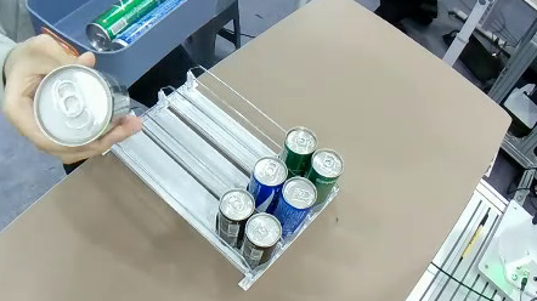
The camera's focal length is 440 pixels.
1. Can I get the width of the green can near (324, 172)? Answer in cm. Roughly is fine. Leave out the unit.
4
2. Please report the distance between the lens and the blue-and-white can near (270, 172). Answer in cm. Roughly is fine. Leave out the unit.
64
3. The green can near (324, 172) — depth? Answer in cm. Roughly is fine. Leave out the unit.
65
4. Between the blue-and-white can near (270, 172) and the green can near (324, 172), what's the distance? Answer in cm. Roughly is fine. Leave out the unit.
8
